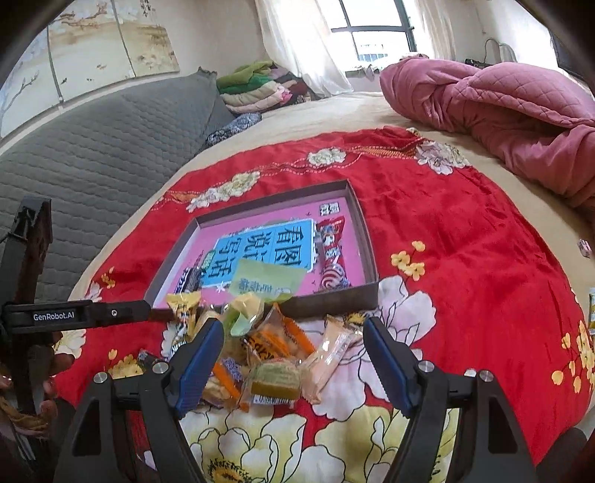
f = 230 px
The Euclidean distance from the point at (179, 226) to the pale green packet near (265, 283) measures 34.6 cm.
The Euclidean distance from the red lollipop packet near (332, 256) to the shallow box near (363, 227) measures 6.6 cm.
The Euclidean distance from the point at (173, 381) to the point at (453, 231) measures 32.2 cm.
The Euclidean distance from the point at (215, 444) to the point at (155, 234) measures 49.1 cm.
